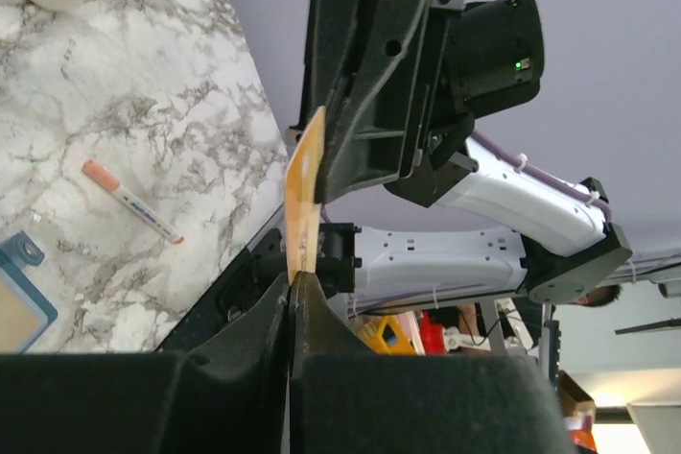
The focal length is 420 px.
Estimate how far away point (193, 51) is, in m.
0.539
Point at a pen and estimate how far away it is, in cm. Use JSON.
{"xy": [93, 170], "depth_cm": 35.1}
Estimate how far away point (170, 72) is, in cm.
48.5
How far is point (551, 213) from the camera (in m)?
0.388
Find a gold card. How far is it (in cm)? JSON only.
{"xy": [302, 209], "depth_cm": 14.5}
